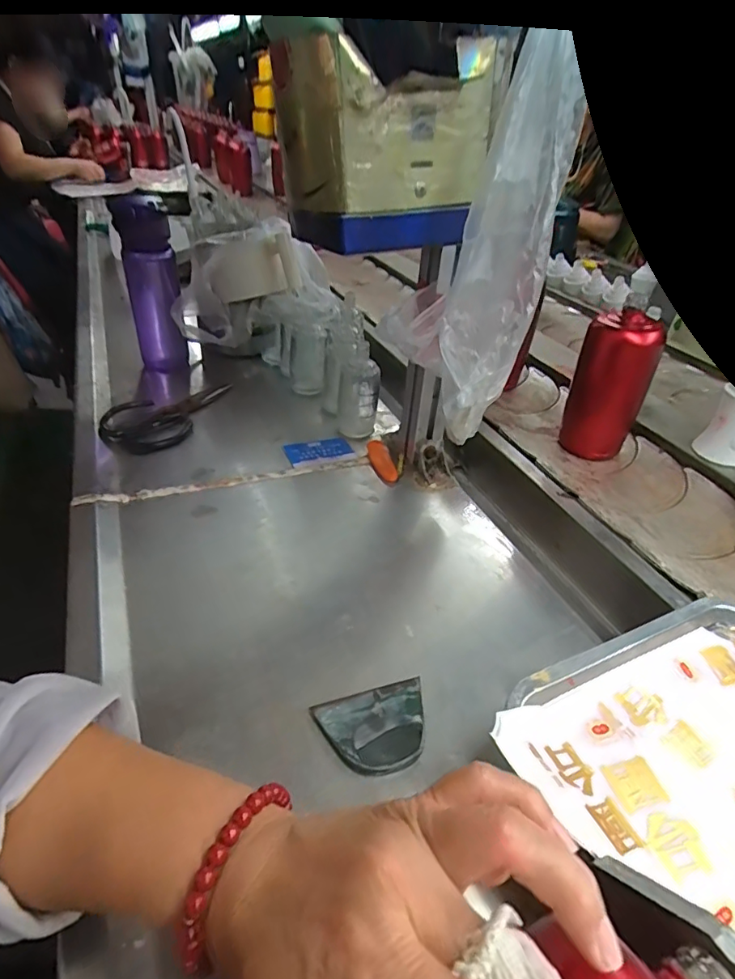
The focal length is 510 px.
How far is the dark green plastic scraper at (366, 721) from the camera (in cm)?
36.1
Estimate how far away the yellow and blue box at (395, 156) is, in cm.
43.7
